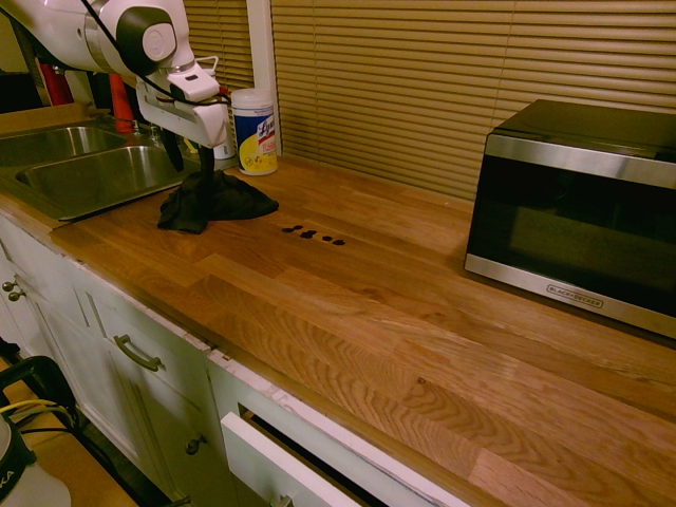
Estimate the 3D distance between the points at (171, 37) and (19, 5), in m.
0.174
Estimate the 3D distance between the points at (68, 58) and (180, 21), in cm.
16.5
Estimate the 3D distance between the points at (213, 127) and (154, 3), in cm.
18.3
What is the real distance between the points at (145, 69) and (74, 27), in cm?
9.2
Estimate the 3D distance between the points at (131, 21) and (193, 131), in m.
0.197
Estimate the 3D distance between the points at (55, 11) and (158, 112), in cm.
21.5
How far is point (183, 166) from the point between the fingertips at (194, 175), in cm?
4.1
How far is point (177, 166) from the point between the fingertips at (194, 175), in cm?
4.2
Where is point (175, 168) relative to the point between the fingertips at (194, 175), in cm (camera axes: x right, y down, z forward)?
-4.0, -1.6, 0.7
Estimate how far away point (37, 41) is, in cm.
56.1
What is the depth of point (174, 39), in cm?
60.6
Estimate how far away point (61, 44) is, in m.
0.559
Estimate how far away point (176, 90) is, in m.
0.653
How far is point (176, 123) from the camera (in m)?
0.727
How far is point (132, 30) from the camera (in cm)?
53.8
